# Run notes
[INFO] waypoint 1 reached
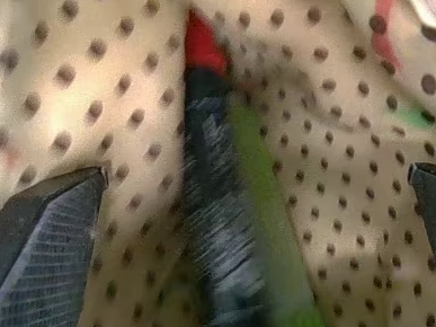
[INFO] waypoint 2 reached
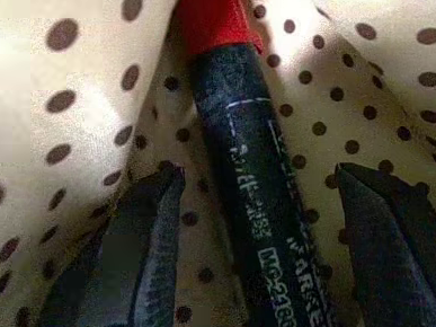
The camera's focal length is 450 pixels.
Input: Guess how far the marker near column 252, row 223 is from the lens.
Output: Close to 0.104m.
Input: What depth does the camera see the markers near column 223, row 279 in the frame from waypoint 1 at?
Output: It's 0.111m away.
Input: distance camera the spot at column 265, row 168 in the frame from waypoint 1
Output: Depth: 0.128m.
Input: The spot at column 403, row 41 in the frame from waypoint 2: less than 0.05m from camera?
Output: no
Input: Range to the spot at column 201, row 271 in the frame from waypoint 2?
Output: Depth: 0.114m.
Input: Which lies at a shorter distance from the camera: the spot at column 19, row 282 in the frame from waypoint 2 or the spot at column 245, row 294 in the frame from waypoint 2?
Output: Looks like the spot at column 19, row 282 in the frame from waypoint 2.
